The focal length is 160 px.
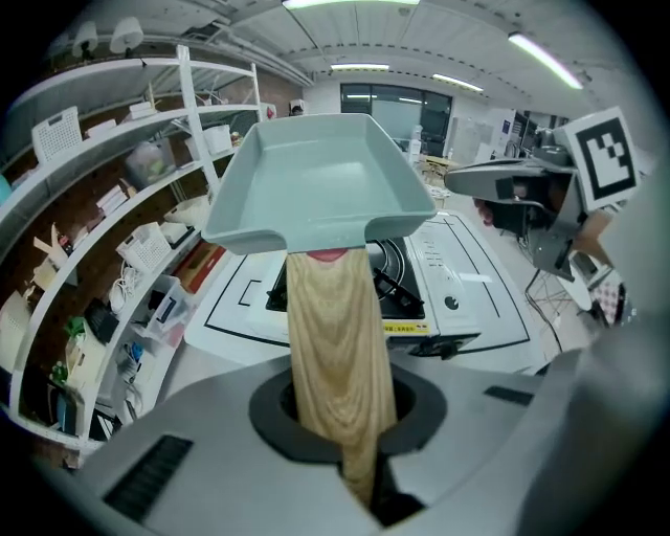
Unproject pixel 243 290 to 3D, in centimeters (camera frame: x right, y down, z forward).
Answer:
(-21.4, 5.3, 32.9)

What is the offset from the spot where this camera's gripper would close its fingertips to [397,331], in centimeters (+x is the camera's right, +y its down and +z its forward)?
(6.6, 2.6, 6.9)

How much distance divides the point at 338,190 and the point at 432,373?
0.989 ft

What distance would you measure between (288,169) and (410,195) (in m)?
0.12

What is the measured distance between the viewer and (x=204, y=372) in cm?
20.7

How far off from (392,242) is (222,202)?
274 millimetres

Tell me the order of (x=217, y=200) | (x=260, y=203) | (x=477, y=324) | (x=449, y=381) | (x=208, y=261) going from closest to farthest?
(x=217, y=200) < (x=260, y=203) < (x=477, y=324) < (x=449, y=381) < (x=208, y=261)

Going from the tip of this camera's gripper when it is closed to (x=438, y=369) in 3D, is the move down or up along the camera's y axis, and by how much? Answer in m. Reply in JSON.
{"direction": "down", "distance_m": 0.119}

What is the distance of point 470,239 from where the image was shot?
0.43m

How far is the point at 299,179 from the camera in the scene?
135 mm

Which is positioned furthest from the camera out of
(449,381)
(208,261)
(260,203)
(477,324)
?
(208,261)

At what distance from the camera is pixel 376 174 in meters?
0.13

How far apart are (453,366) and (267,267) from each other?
445mm

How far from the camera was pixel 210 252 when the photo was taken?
4.141 feet

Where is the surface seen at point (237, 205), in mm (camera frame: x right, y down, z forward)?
(-85, -53, 117)

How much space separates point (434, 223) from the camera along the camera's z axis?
0.49m

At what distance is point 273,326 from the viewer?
196 millimetres

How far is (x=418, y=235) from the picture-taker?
1.000ft

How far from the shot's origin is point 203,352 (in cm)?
23.1

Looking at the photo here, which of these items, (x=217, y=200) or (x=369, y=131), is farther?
(x=369, y=131)

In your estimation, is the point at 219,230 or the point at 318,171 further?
the point at 318,171

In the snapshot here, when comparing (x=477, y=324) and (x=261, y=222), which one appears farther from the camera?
(x=477, y=324)

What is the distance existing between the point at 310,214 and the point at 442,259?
0.821 feet

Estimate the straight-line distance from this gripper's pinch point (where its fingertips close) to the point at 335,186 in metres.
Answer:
0.13

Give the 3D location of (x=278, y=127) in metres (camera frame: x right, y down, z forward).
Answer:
(-0.066, -0.160, 0.139)

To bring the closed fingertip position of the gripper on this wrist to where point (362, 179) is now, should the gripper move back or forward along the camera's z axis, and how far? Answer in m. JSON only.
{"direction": "forward", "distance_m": 0.022}

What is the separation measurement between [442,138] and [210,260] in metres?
6.01
